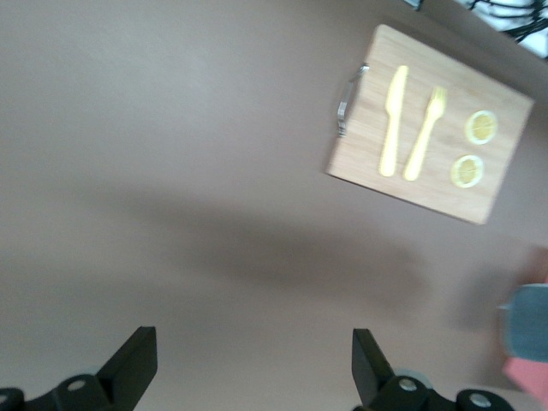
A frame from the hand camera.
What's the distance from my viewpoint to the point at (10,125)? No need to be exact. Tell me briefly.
417 mm or so.
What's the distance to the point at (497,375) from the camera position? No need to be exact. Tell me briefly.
The camera is 752 mm from the point at (497,375).
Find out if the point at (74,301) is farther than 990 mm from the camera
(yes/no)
No
